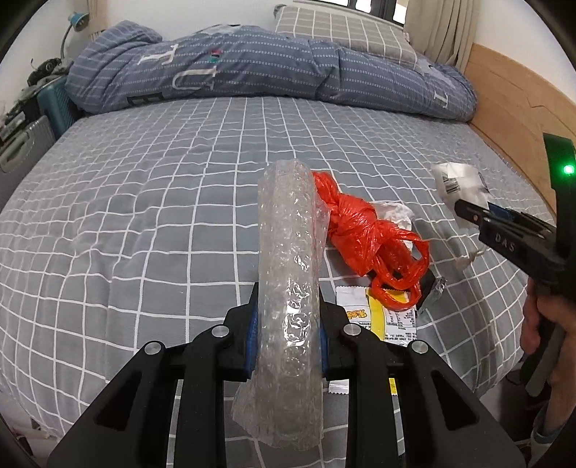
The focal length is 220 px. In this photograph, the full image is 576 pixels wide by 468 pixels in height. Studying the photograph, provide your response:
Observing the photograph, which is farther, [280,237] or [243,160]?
[243,160]

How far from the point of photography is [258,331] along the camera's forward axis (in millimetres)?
82

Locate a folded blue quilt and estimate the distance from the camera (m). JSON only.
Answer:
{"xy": [269, 71], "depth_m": 0.542}

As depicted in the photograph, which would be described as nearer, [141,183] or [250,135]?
[141,183]

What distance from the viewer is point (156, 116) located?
19.62 inches

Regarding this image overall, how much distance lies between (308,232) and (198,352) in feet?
0.23

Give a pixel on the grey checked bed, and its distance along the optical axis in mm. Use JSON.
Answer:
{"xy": [160, 202], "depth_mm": 262}

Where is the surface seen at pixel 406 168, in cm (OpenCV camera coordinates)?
(24.4, -13.5, 40.1)

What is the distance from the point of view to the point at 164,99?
0.58 meters

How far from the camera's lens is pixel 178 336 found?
0.527 ft

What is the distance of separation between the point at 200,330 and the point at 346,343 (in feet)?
0.48

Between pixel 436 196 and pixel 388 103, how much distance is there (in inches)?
20.64

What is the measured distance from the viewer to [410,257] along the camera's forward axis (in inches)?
8.19

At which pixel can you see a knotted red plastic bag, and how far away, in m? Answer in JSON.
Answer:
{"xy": [363, 231], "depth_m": 0.204}

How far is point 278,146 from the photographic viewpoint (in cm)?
39.9

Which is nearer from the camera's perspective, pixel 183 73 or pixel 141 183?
pixel 141 183

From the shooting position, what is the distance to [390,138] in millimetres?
513

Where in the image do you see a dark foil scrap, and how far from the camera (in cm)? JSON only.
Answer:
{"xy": [432, 289], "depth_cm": 20.0}

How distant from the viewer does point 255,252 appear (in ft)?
0.77

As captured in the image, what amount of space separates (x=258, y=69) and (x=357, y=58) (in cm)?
34.2

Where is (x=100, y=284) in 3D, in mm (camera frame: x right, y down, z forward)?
(-203, 54, 173)
